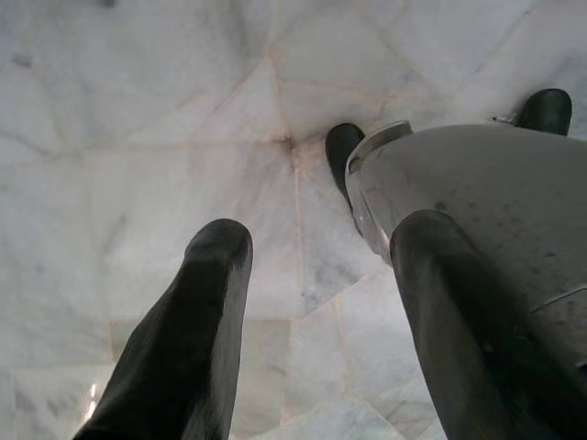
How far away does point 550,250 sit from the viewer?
0.093 m

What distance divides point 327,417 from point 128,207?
52.9 centimetres

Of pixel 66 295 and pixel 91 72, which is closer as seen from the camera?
pixel 91 72

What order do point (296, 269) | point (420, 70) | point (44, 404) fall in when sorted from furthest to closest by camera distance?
point (44, 404) > point (296, 269) > point (420, 70)

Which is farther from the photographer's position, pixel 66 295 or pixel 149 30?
pixel 66 295

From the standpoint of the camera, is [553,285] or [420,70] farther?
[420,70]

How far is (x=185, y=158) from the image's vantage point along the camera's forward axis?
0.605m

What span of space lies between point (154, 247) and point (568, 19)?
2.404 ft

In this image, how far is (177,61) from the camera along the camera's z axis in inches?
22.46

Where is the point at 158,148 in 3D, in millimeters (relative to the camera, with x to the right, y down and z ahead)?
(-231, -126, 604)

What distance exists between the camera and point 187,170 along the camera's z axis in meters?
0.610

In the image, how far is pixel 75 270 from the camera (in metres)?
0.667

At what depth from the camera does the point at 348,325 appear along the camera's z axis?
0.653 metres

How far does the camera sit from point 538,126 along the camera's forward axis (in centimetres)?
54.4

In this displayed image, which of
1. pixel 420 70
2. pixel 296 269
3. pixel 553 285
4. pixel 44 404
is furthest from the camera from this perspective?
pixel 44 404

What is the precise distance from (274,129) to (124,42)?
27.1 cm

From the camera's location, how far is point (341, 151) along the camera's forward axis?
56.0 centimetres

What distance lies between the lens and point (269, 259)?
2.083 ft

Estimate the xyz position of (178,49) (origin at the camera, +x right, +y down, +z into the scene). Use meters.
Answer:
(-0.187, -0.271, 0.567)

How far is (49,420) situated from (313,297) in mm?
605

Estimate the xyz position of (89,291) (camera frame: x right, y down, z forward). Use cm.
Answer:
(-38.5, 12.2, 67.4)

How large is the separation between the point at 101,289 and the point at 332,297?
422 mm

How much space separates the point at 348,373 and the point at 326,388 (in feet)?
0.172
